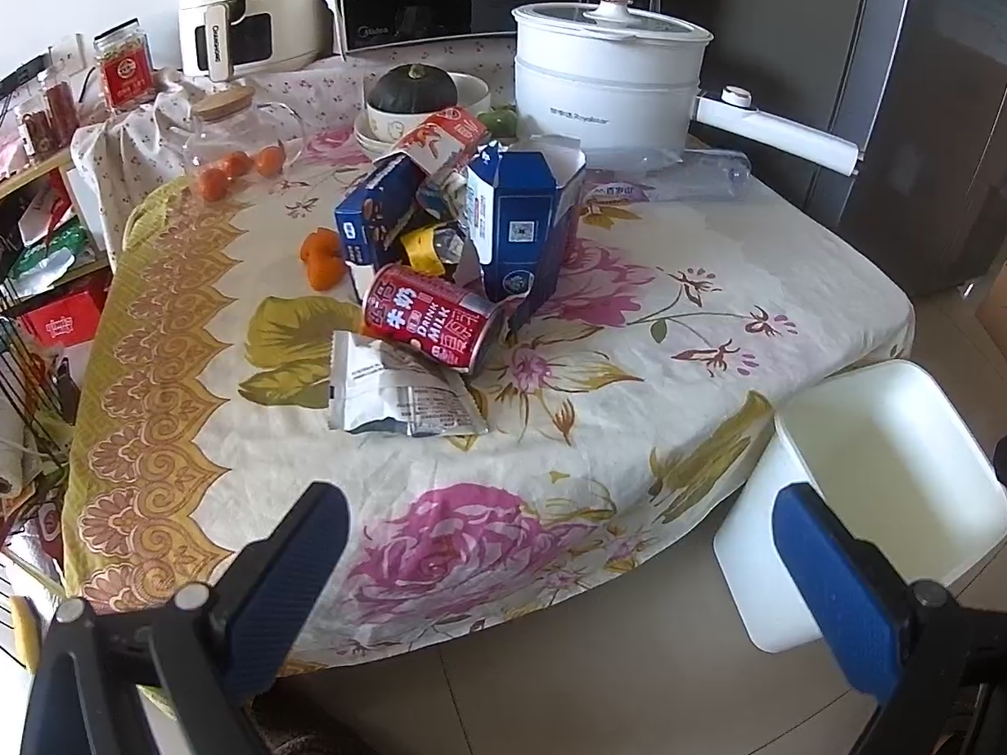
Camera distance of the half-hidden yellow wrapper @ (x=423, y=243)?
35.0cm
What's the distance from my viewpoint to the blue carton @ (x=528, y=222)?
30.7cm
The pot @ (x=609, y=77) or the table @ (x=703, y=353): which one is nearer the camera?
the table
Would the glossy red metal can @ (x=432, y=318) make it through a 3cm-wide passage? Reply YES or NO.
NO
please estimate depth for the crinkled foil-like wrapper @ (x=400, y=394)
29.1cm
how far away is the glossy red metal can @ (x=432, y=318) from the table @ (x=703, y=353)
19.5cm
